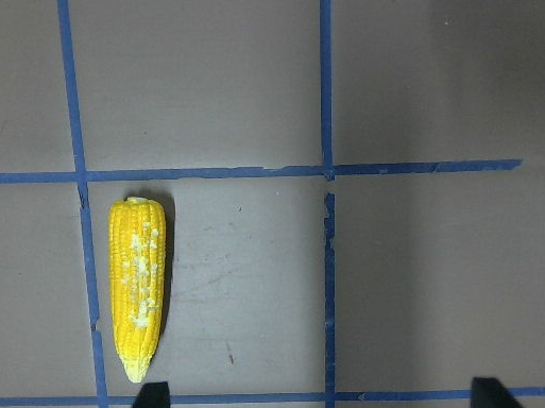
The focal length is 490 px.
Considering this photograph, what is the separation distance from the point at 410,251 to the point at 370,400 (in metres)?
0.166

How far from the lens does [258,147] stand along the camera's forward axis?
475 mm

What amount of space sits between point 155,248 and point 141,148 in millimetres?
99

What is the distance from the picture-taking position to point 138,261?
1.472ft

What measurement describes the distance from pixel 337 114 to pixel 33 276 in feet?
1.132

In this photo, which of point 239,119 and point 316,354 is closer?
point 239,119

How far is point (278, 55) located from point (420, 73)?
13.3 cm

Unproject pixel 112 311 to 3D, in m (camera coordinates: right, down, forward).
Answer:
(-0.153, 0.103, 0.470)

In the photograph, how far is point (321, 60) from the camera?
461 mm

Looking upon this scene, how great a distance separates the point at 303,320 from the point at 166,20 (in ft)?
1.046

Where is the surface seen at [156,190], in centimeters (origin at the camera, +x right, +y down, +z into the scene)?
(-11.4, -1.3, 48.5)

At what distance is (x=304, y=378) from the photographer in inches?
20.24

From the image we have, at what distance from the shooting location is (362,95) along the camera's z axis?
1.526ft

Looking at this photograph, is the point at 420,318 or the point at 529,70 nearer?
the point at 529,70

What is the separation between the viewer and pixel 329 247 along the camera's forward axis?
49.0cm

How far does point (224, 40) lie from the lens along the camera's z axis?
1.508ft

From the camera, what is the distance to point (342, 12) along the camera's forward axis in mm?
453

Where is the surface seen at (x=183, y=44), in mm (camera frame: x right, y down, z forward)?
(-83, -148, 461)

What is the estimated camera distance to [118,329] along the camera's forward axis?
1.531 ft

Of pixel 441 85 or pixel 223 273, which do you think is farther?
pixel 223 273

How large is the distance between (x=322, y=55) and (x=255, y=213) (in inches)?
6.36
